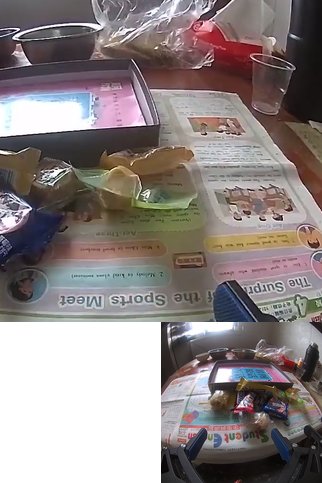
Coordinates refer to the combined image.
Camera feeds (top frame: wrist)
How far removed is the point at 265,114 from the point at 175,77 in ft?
0.56

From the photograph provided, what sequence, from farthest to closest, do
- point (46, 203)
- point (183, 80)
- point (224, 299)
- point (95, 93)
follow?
point (183, 80) → point (95, 93) → point (46, 203) → point (224, 299)

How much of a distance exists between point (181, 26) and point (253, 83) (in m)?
0.15

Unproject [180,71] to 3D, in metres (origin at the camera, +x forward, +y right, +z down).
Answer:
(0.535, 0.041, -0.167)

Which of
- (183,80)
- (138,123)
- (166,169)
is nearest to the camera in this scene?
(166,169)

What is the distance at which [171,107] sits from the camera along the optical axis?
38.6cm

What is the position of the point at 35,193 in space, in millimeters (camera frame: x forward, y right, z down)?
(204, -92, 23)

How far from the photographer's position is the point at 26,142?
0.23m

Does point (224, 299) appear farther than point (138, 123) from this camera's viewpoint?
No

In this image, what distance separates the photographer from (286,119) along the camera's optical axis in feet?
1.32

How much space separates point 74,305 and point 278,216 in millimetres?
177

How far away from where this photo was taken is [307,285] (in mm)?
180

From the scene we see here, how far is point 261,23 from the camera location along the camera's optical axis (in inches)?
20.16

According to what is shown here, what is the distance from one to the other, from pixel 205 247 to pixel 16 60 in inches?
24.34

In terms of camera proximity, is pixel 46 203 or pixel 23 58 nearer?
pixel 46 203

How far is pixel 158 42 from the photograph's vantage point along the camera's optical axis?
19.93 inches

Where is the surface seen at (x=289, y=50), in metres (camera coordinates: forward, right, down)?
(0.401, 0.202, -0.170)

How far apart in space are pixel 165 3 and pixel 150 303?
1.392 ft

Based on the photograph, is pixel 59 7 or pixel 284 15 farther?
pixel 59 7

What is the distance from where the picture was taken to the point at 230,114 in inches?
15.09

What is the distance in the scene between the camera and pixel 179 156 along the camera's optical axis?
0.24m

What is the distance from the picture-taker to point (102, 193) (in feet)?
0.69

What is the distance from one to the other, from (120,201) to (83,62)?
297 mm
